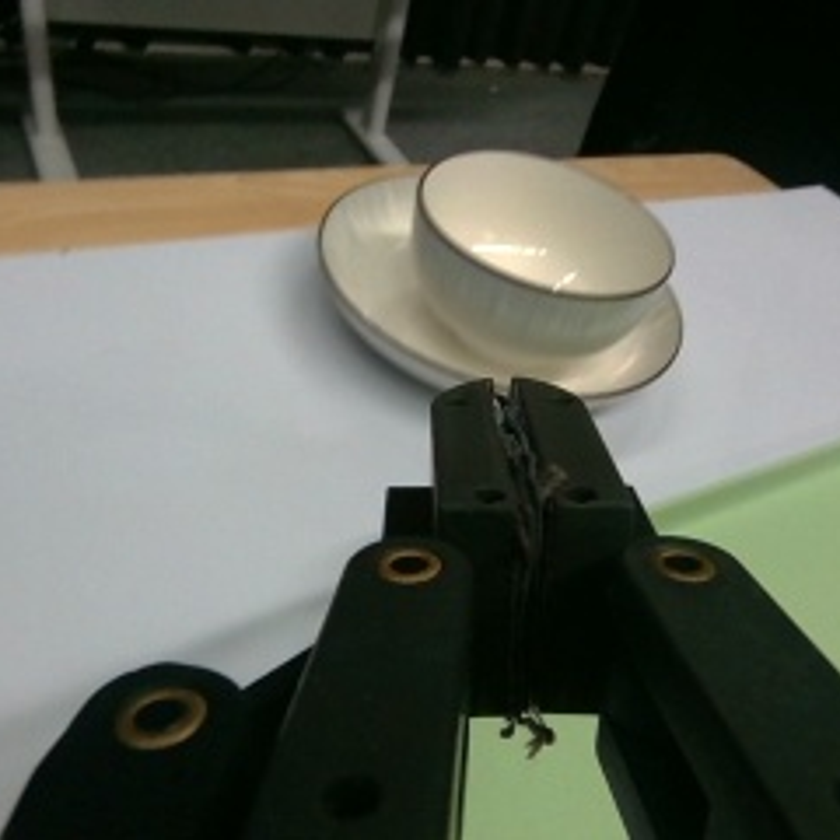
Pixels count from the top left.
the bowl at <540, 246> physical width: 0.112 m
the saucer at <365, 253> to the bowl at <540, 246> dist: 0.088 m
